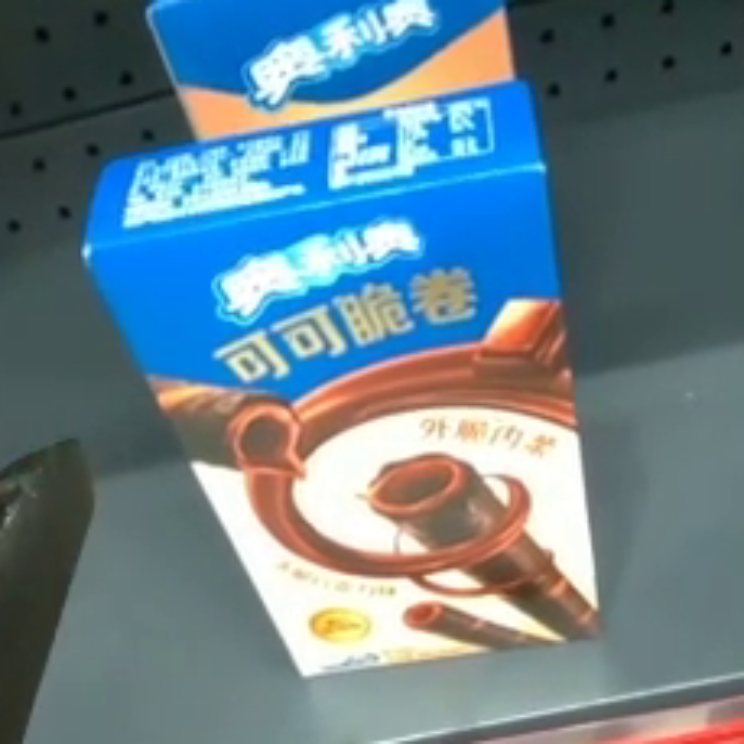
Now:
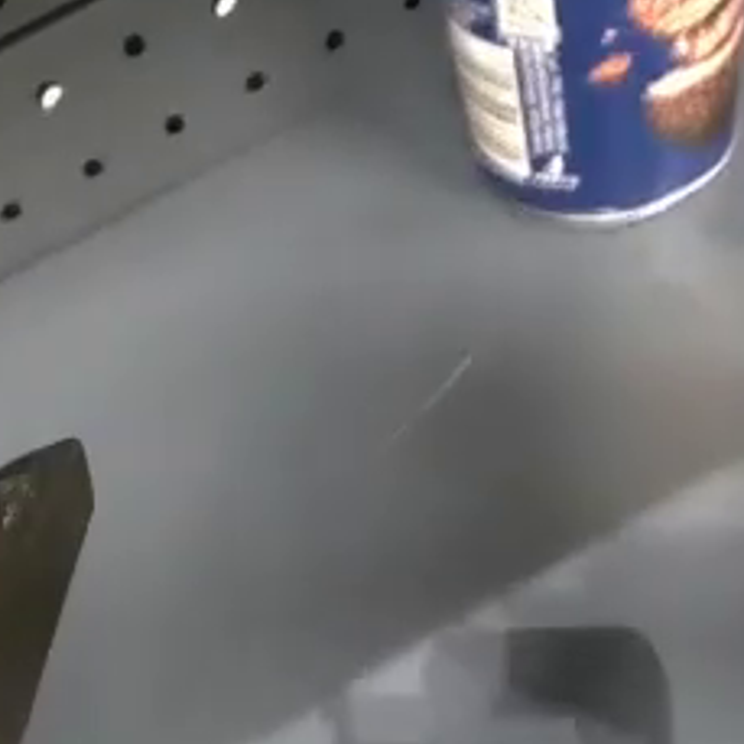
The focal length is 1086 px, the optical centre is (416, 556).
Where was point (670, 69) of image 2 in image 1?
out of view
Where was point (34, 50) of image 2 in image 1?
out of view
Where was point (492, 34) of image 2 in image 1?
out of view
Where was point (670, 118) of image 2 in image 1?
out of view
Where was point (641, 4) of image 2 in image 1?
out of view
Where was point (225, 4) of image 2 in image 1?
out of view
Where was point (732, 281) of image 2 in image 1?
out of view
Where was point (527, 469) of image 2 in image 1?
out of view
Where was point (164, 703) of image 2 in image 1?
out of view
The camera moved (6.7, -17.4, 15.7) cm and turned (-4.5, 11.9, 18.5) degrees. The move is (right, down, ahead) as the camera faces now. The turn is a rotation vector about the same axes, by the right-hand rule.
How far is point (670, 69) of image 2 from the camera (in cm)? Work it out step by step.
Match in image 1: out of view, so can't triangulate
Depth by eye ≈ 22.8 cm
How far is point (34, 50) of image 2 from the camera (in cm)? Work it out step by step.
Match in image 1: out of view, so can't triangulate
Depth by eye ≈ 26.1 cm
